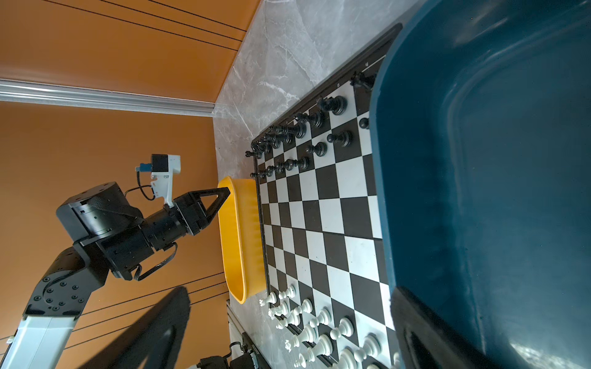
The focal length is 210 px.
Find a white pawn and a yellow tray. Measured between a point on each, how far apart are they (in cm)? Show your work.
White pawn: pixel (343, 329), depth ≈ 21.6 cm
Yellow tray: pixel (239, 212), depth ≈ 40.2 cm
Gap in the image plane ≈ 17.7 cm
Depth gap = 40.2 − 21.6 = 18.6 cm
Straight-line distance = √(gap in the image plane² + depth gap²) = √(17.7² + 18.6²) = 25.7 cm
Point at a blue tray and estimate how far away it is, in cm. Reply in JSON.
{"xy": [481, 108], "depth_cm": 13.2}
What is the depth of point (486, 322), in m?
0.137
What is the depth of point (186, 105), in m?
0.807
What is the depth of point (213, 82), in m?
0.717
